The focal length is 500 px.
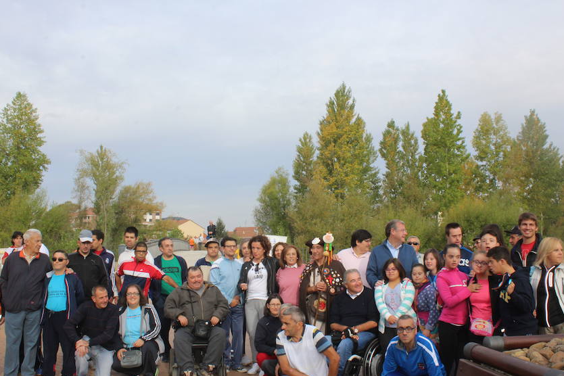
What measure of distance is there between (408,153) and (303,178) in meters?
9.92

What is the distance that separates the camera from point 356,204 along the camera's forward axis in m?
27.6

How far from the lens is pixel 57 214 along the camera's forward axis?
3016 centimetres

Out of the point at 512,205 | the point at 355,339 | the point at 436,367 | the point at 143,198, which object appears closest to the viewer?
the point at 436,367

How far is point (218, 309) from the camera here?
23.5ft

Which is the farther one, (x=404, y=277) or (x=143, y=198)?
(x=143, y=198)

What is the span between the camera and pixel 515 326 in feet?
16.4

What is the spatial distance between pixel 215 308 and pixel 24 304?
2.53 m

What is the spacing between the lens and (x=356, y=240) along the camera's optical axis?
726 cm

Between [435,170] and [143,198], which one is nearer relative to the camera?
[435,170]

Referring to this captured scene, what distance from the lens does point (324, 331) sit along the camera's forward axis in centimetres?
680

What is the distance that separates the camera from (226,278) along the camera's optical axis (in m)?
7.82

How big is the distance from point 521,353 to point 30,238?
20.3 feet

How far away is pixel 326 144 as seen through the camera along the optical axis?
38.9 m

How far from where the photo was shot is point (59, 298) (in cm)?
691

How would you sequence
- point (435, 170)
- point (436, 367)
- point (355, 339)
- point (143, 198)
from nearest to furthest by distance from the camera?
point (436, 367) → point (355, 339) → point (435, 170) → point (143, 198)

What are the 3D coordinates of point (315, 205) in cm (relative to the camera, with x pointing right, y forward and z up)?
(188, 2823, -101)

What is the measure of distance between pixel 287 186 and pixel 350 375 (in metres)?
46.5

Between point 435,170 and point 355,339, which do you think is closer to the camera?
point 355,339

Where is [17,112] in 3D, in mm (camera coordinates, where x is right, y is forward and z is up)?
(-20022, 38204, 5715)

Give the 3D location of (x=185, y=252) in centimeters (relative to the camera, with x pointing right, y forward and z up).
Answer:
(-405, 2115, -272)

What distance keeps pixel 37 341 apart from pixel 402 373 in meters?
4.92

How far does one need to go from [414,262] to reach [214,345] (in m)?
2.95
